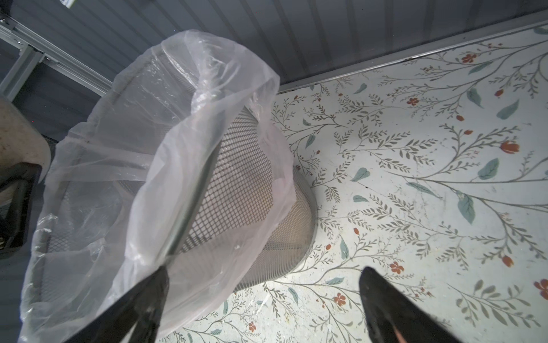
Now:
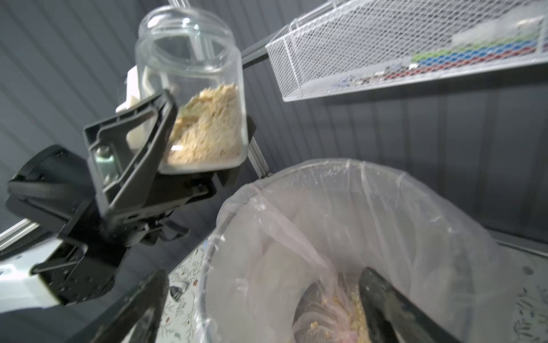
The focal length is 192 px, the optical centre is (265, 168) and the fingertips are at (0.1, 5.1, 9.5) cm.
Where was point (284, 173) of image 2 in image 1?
[101, 105]
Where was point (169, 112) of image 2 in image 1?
out of view
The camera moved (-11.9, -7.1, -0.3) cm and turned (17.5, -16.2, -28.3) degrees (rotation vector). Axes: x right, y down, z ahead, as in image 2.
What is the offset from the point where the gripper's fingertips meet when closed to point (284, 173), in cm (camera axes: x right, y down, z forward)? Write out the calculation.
Match in image 1: (101, 105)
Lens distortion: small
With the camera's turn undone = (101, 105) rotated by (-17.5, 16.2, 28.3) degrees = (210, 126)
Disparity in x = 210 - 284 = -74 px
Pixels from centre = 210 - 265 = -55 px
Depth = (focal length * move right - pixels from centre * move ahead) / disparity = (192 * (-11.9) - (-55) * (-0.3)) / (-74) = (-2284.8 - 16.5) / (-74) = -2301.3 / (-74) = 31.1 cm
Right of the camera = (x - centre x) * depth / focal length = (284 - 265) * 31.1 / 192 = 3.1 cm
Down from the camera = (y - centre y) * depth / focal length = (173 - 168) * 31.1 / 192 = 0.8 cm
Offset = (right, down, depth) - fingertips = (3.1, 0.8, 31.1) - (0.1, 5.1, 9.5) = (3.0, -4.3, 21.6) cm
Is that point where the fingertips would close? no
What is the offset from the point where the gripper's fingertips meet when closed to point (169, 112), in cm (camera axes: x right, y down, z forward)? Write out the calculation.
Match in image 1: out of view, so can't triangulate
Depth ~ 11.7 cm
Right of the camera ~ -5.8 cm
Down from the camera ~ -3.2 cm
Offset = (right, down, depth) - fingertips = (-5.8, -3.2, 11.7) - (0.1, 5.1, 9.5) = (-5.9, -8.3, 2.2) cm
Is that point where the fingertips would close? no
